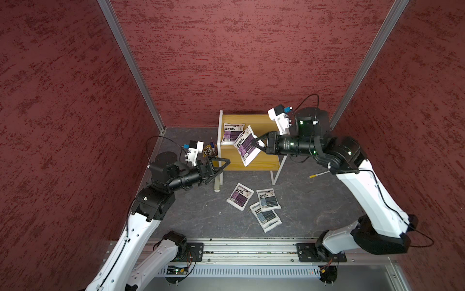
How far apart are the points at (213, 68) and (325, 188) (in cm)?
88.5
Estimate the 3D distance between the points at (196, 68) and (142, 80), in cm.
31.4
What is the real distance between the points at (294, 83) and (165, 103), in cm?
79.6
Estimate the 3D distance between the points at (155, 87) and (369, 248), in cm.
117.0
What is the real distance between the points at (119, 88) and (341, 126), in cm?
127.6
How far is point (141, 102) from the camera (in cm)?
102.9
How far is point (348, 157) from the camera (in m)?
0.38
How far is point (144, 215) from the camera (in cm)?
43.5
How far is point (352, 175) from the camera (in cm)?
38.5
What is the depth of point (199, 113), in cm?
117.8
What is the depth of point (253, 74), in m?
0.96
